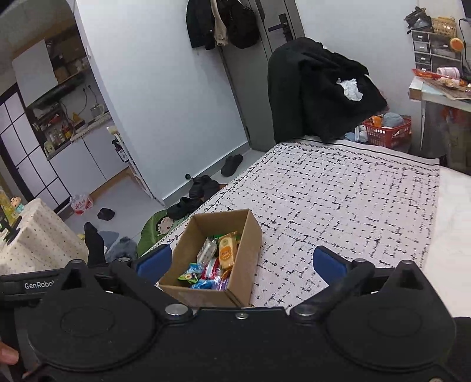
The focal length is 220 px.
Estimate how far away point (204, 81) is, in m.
1.477
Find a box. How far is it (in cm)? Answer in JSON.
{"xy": [202, 226], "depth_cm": 51.5}
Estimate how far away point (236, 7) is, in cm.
100.4
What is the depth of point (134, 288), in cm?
6.4
